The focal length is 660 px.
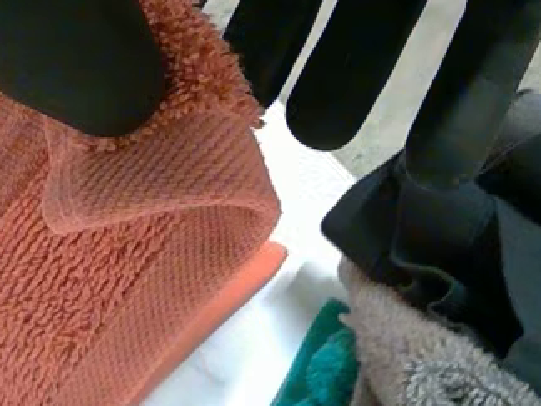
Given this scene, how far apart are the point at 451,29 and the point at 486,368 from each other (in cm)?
45.2

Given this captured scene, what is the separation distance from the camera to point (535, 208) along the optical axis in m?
0.233

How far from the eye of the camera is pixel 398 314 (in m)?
0.243

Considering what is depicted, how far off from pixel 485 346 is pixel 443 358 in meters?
0.018

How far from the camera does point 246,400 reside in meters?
0.291

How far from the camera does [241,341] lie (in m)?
0.317

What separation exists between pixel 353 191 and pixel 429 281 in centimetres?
6.3

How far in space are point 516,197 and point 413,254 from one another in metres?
0.044

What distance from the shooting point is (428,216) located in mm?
256

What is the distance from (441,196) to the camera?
0.829ft

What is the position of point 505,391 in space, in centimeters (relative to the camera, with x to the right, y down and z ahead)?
(6.7, 5.4, 19.3)

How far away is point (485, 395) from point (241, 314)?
0.512 feet

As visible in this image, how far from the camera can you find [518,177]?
0.782ft

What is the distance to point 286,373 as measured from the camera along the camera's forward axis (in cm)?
31.6

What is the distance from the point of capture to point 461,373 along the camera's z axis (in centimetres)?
19.3

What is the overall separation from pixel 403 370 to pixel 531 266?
55 millimetres

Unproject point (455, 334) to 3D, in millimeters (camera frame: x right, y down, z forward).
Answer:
(58, 41, 212)

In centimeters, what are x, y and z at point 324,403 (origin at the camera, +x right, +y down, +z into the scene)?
(2.0, 7.4, 25.0)
